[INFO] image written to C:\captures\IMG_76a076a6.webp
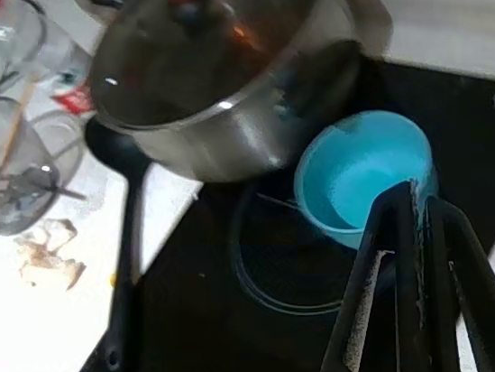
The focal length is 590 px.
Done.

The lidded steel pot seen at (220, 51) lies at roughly 570 mm from the camera.
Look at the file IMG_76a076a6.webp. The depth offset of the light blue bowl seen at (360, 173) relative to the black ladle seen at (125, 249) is -100 mm.
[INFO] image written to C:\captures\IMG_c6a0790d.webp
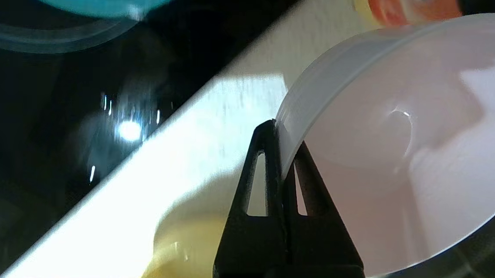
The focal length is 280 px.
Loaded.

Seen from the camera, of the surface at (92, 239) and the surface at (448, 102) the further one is the surface at (92, 239).
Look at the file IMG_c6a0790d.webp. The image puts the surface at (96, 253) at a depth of 246 mm.
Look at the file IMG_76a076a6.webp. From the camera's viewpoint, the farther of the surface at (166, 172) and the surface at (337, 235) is the surface at (166, 172).
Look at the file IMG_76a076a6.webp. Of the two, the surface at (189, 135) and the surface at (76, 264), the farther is the surface at (76, 264).
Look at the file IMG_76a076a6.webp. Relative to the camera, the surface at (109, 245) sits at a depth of 647 mm.
